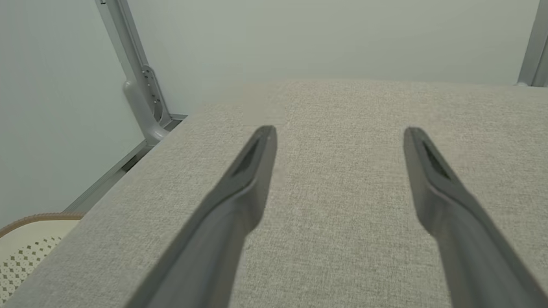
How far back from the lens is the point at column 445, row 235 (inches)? Close to 2.9 in.
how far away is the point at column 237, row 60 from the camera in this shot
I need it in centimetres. 81.9 cm.
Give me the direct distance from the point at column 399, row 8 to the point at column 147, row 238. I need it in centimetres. Around 61.6 cm.
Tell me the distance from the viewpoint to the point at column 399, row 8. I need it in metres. Looks like 0.607 m.
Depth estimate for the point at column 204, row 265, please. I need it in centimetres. About 7.1 cm.
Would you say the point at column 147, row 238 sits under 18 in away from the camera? Yes
